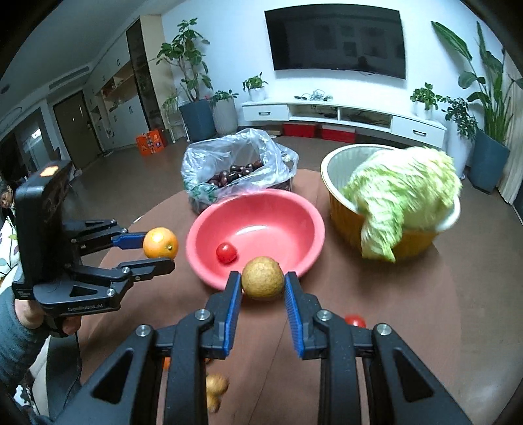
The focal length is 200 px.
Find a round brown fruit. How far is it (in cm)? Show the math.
Location: (262, 282)
Edge pixels: (262, 256), (262, 300)
Apparent size = 300 - 256 = 44 px
Real size ≈ 2.7 cm
Distance from the camera = focal length × real size / apparent size = 200 × 2.7 / 44 = 12.3 cm
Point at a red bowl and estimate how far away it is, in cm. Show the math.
Location: (303, 212)
Edge pixels: (185, 250), (324, 226)
Apparent size = √((324 - 185)² + (250 - 226)²) = 141 px
Real size ≈ 19.4 cm
Distance from the camera = focal length × real size / apparent size = 200 × 19.4 / 141 = 27.5 cm
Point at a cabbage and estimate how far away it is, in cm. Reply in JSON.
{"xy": [405, 193], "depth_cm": 15.7}
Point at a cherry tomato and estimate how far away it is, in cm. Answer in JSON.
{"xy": [226, 252], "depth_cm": 29.4}
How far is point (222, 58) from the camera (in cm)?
170.9
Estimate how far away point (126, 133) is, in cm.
298.2
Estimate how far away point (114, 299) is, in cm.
11.3
